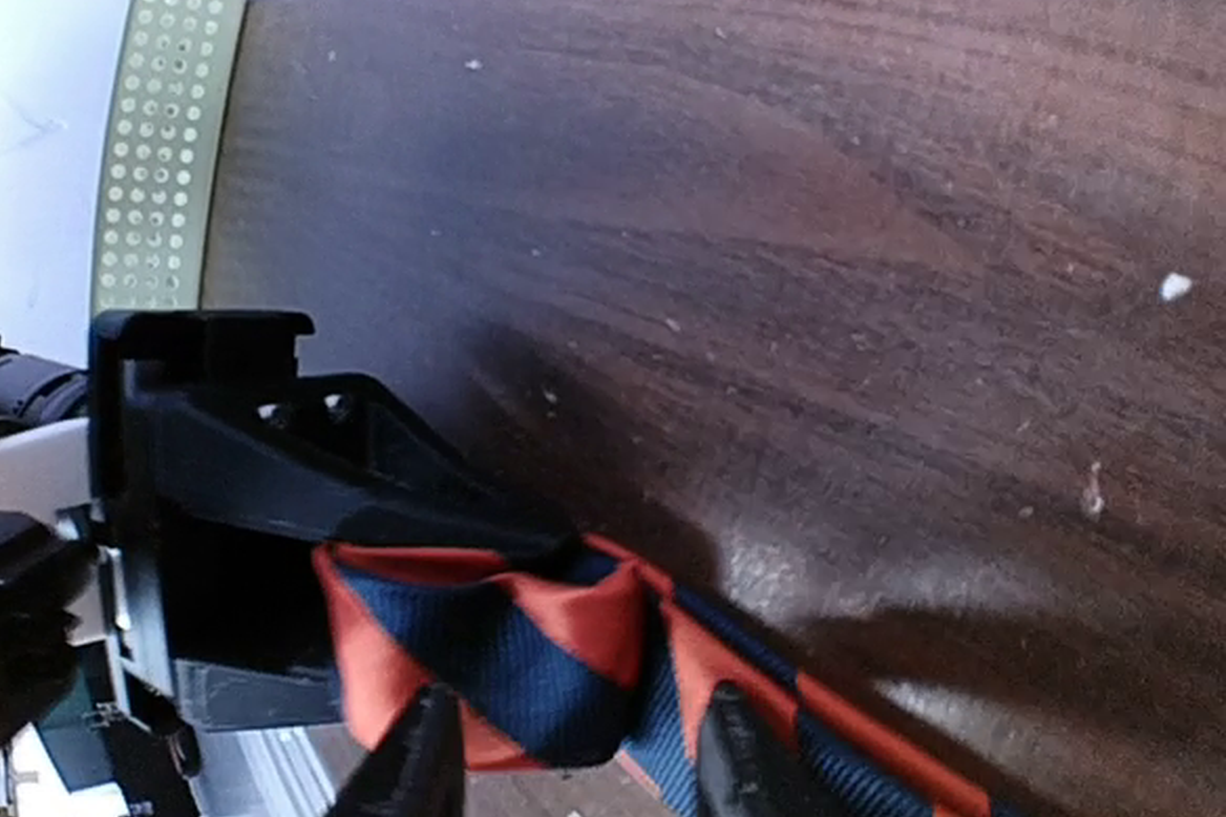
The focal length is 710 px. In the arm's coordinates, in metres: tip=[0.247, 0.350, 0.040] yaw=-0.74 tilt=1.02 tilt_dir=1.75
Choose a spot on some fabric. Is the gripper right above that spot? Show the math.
Fabric: pixel (584, 662)
Spot straight below the gripper: (671, 683)
Gap right in the image ~ -0.009 m
Gap up in the image ~ 0.004 m
Image right, in the arm's axes = (cos(yaw), sin(yaw)) = (cos(-0.74), sin(-0.74)) = (0.738, -0.674)
Image up, in the arm's axes = (-sin(yaw), cos(yaw)) = (0.674, 0.738)
Move = gap right * image right + gap up * image up = -0.009 * (0.738, -0.674) + 0.004 * (0.674, 0.738) = (-0.004, 0.009) m
Goal = tip + move = (0.247, 0.350) + (-0.004, 0.009) = (0.243, 0.359) m
Length of the move = sqrt((-0.004)**2 + 0.009**2) = 0.010 m
Lined up (within 0.02 m)? 0.010 < 0.02, so yes
